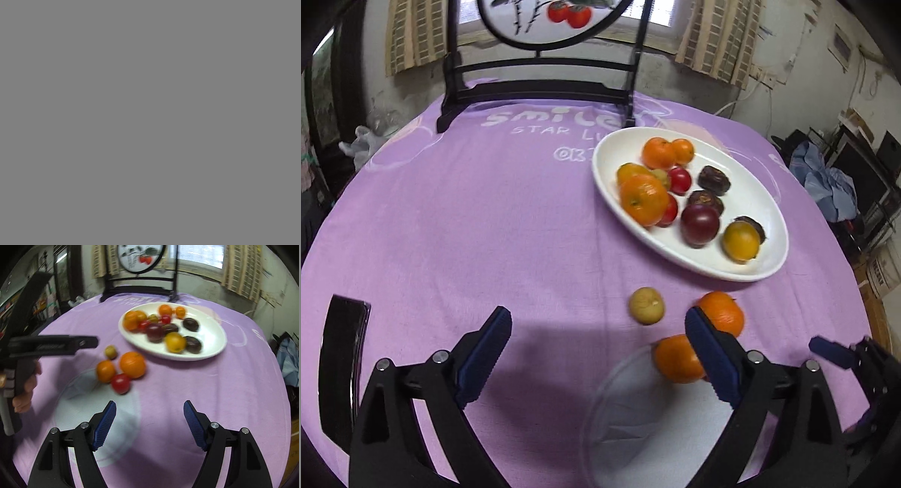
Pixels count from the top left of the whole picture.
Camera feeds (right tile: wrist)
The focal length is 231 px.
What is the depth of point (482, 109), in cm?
36.5
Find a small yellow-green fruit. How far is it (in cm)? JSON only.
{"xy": [646, 305], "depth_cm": 15.3}
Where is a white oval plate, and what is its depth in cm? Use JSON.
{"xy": [756, 187], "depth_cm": 27.6}
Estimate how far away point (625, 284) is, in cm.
18.4
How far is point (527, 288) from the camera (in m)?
0.17
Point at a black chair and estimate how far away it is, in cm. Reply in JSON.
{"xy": [540, 86], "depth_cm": 34.3}
